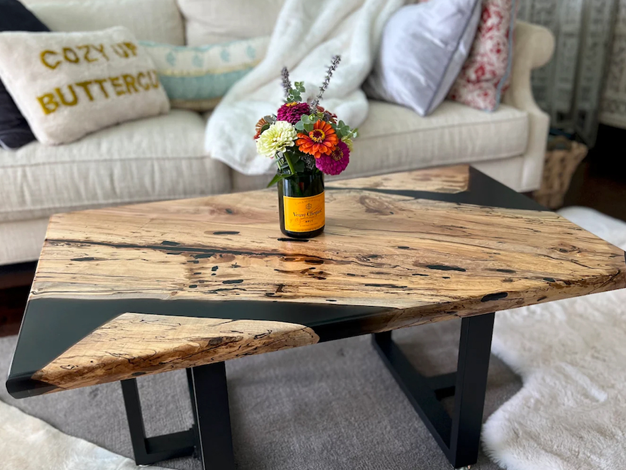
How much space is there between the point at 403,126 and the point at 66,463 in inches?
54.1

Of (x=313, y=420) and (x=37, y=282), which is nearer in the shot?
(x=37, y=282)

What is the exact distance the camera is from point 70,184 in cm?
165

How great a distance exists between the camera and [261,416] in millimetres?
1319

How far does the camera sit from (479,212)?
3.98 ft

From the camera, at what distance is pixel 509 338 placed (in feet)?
4.98

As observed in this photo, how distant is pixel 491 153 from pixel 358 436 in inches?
45.9

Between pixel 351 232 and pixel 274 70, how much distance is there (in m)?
1.13

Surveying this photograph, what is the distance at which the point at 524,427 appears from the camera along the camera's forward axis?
3.99ft

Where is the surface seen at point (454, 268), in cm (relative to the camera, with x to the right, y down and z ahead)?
(24, 6, 98)

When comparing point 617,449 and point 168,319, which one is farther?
point 617,449

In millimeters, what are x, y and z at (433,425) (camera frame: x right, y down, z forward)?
(259, 409, 1227)

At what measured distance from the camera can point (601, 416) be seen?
1241 mm

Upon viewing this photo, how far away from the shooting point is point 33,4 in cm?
203

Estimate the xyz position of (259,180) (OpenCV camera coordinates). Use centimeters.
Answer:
(-17, -18, 181)

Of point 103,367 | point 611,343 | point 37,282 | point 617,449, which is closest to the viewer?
point 103,367

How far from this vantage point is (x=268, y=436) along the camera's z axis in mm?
1260

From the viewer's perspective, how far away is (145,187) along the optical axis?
1709mm

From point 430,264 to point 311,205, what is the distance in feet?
0.81

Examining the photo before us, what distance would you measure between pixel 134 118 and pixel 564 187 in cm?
170

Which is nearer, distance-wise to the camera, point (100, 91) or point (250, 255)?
point (250, 255)

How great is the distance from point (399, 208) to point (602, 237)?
3.70ft

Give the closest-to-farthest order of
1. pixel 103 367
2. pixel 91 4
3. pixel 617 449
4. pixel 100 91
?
pixel 103 367, pixel 617 449, pixel 100 91, pixel 91 4
